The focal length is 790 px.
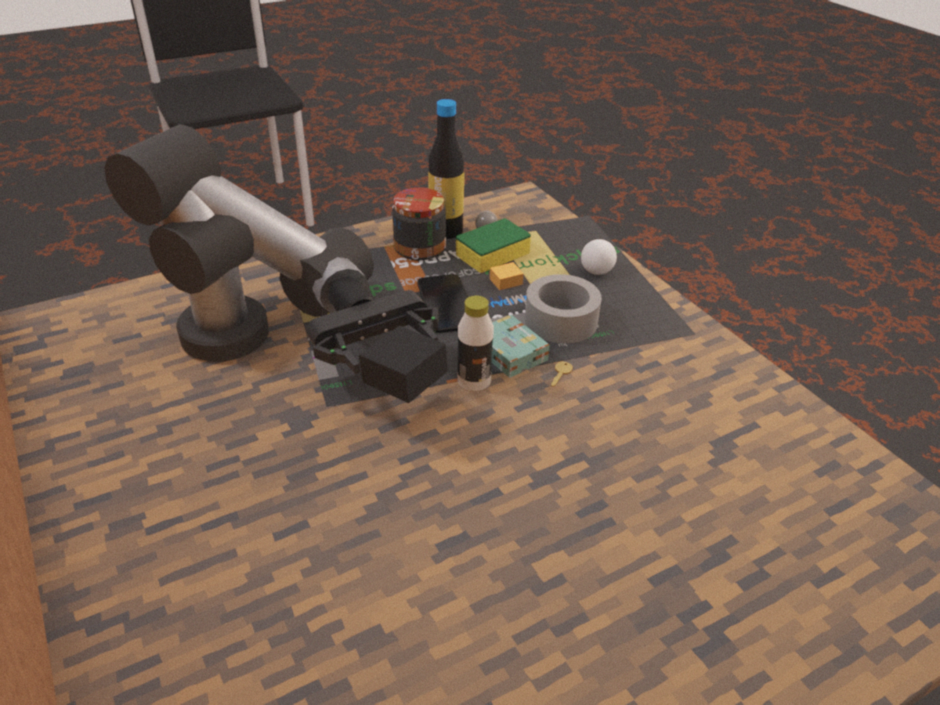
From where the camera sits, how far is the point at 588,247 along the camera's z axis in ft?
4.156

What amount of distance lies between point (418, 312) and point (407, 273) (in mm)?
248

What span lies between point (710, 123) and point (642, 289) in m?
2.783

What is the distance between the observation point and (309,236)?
1.111 meters

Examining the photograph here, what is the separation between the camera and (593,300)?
1.153 metres

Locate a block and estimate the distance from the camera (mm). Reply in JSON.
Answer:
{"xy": [506, 276], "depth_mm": 1248}

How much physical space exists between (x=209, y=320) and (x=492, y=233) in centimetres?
48.5

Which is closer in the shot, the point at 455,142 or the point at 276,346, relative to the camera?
the point at 276,346

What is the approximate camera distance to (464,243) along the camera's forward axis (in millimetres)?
1292

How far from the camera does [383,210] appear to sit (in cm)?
300.1

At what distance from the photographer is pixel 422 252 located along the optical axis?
1.302m

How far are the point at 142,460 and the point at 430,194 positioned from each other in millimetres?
617

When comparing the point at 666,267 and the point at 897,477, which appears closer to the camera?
the point at 897,477

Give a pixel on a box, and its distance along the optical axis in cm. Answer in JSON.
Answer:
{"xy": [516, 347], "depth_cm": 109.3}

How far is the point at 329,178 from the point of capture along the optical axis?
320.0cm

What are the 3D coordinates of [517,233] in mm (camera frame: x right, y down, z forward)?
(79, -198, 1318)

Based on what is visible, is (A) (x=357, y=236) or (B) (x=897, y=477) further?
(A) (x=357, y=236)

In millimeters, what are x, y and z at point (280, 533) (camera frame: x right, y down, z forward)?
(-210, 201, 872)

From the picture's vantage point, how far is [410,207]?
126.4 centimetres
